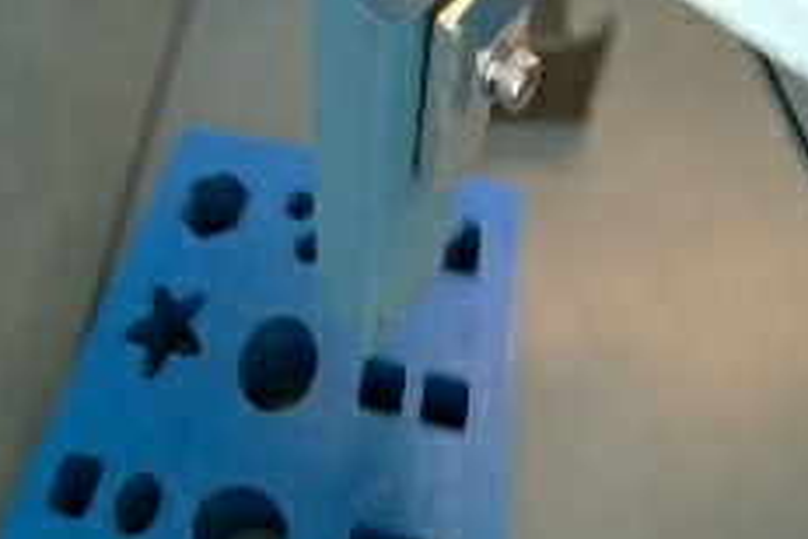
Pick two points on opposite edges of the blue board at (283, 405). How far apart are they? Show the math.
Real span ≈ 23.1 cm
Edges: (66, 392), (513, 420)
Apparent span = √((513 − 66)² + (420 − 392)²) = 448 px
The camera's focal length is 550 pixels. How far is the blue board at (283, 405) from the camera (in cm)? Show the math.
Distance from the camera = focal length × real span / apparent span = 550 × 23.1 / 448 = 28.4 cm
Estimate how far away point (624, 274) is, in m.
0.37
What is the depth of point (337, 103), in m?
0.14
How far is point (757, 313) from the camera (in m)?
0.35
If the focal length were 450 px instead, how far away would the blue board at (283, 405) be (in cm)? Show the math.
Distance from the camera = focal length × real span / apparent span = 450 × 23.1 / 448 = 23.2 cm
